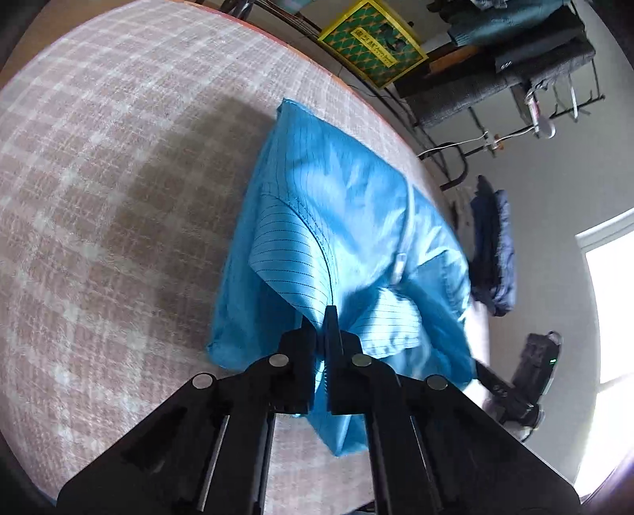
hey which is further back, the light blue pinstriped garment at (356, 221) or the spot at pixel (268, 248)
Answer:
The light blue pinstriped garment at (356, 221).
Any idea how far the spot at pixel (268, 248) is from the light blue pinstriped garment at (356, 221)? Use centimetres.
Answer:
8.2 centimetres.
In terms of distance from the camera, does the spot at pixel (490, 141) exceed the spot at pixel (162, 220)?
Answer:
Yes.
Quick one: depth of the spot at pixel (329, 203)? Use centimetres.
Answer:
16.1 centimetres.
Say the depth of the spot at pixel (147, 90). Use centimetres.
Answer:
14.5 centimetres.
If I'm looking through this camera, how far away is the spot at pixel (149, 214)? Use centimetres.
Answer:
13.2 centimetres.
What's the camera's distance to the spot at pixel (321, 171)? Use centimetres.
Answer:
16.4 centimetres.
